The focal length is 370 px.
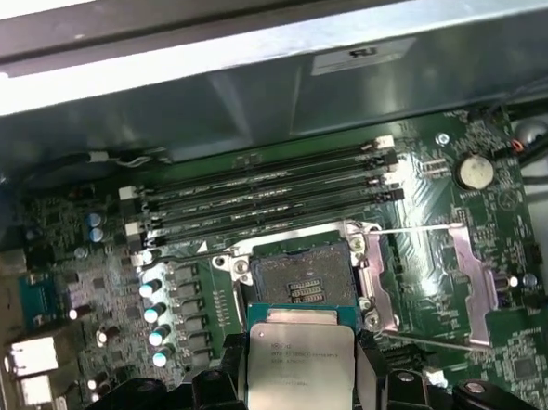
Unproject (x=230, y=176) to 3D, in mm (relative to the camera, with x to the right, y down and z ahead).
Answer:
(-26, -17, 221)

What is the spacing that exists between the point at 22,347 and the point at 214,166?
14.0cm

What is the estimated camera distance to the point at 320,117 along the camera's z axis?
186 mm

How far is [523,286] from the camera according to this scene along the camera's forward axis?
0.722 feet

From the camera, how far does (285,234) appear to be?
221 mm

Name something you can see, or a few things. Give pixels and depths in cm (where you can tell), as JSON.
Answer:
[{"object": "socket", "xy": [298, 278], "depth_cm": 21.9}, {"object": "metal load plate", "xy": [479, 288]}]

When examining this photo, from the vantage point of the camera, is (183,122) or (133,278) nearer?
(183,122)

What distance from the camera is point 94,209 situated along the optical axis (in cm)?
22.4

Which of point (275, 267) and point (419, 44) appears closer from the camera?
point (419, 44)

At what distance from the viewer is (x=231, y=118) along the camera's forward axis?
15.5cm

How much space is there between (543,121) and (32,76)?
11.01 inches

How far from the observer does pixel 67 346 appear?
0.677 feet

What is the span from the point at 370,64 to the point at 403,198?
0.342 ft

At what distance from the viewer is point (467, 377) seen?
0.722 ft

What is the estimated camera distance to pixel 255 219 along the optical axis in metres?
0.220

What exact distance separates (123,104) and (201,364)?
0.161 metres

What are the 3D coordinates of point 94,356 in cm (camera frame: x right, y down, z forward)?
(-10.9, 9.2, 22.2)

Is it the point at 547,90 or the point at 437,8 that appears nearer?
the point at 437,8
